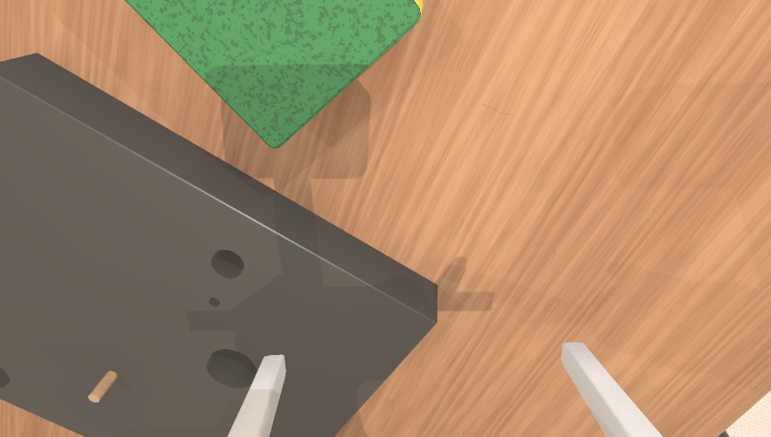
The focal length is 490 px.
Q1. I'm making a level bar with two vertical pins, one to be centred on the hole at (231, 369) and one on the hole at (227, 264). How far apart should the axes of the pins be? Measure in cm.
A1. 6.0

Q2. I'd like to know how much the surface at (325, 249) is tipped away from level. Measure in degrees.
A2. 90

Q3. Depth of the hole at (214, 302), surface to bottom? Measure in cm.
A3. 0.4

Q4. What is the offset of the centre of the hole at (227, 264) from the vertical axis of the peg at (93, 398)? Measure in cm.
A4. 9.9

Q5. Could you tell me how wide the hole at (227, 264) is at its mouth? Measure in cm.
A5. 1.4

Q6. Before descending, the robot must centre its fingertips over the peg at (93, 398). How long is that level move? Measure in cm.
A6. 17.9

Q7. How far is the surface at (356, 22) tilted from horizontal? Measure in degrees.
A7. 0

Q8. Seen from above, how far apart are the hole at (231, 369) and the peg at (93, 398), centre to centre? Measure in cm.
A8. 6.3

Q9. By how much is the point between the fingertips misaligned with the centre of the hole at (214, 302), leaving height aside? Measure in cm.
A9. 10.2

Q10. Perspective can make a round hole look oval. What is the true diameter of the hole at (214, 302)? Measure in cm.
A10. 0.5

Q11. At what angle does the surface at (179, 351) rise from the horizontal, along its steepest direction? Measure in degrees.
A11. 0

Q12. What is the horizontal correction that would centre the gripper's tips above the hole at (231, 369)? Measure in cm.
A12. 12.3

